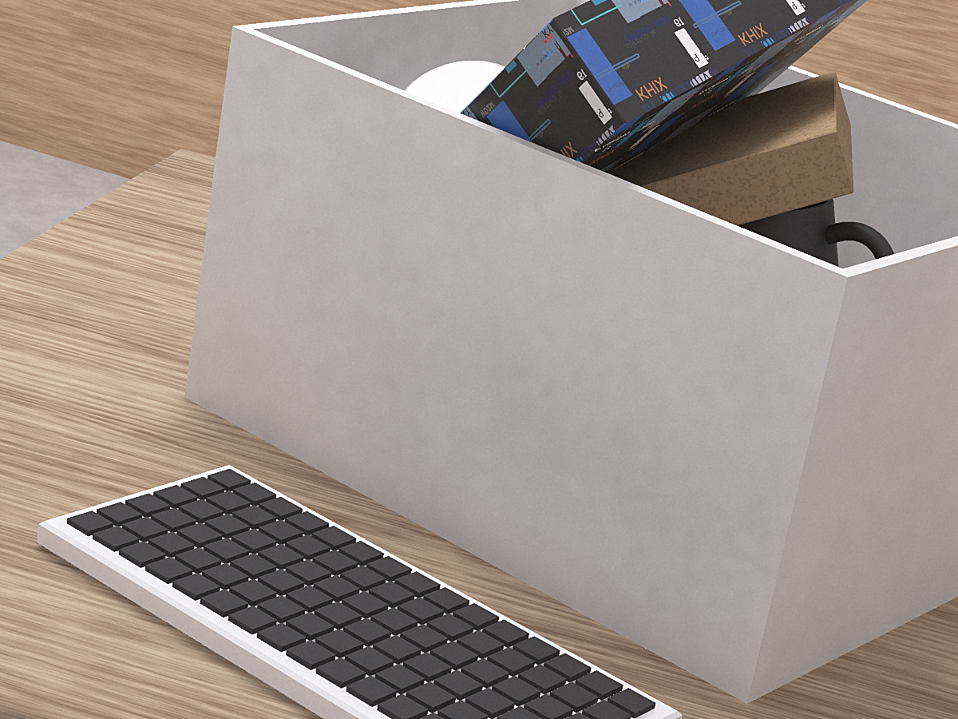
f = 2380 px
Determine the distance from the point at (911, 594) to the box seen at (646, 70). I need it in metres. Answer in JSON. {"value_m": 0.31}
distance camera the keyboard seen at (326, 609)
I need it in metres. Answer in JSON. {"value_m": 1.12}
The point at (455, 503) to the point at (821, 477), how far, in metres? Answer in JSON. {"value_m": 0.22}
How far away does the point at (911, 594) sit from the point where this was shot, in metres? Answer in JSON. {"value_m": 1.24}
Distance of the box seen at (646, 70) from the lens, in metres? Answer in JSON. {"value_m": 1.15}
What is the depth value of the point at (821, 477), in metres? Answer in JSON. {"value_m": 1.12}
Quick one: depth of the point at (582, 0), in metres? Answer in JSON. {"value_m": 1.50}
